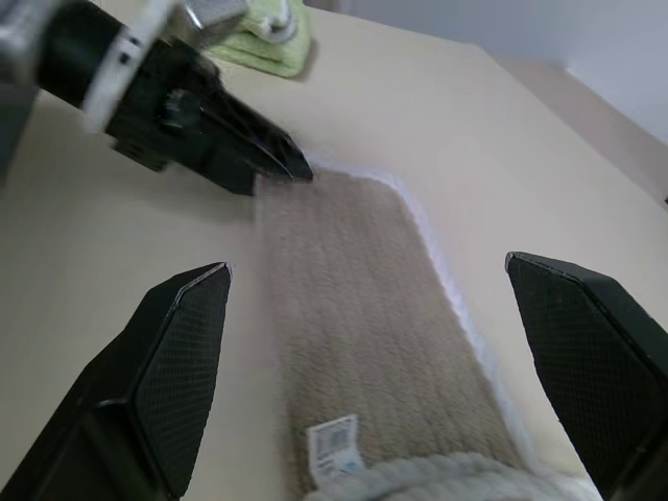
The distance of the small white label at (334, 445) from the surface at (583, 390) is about 11 centimeters.
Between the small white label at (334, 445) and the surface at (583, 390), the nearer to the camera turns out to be the surface at (583, 390).
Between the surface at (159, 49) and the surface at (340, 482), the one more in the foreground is the surface at (340, 482).
